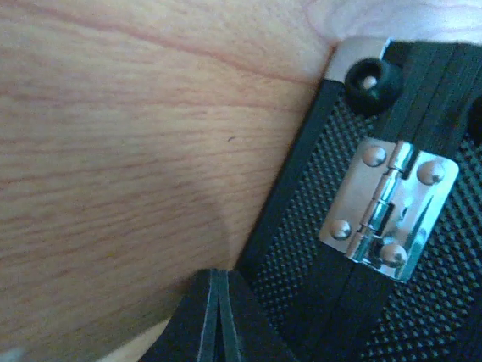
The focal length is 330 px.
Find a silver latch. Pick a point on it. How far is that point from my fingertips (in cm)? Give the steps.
Where the fingertips would meet: pixel (219, 289), depth ≈ 9.5 cm
Silver latch: pixel (394, 191), depth ≈ 8.2 cm
Ahead = object depth − fingertip depth = 8.2 − 9.5 = -1.3 cm
Right of the fingertips ≈ 4.3 cm
Down from the fingertips ≈ -2.9 cm
Distance = √(ahead² + right² + down²) = √((-1.3)² + 4.3² + (-2.9)²) = 5.3 cm
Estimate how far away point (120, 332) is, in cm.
7.9
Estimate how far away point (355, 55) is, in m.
0.095
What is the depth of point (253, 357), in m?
0.052
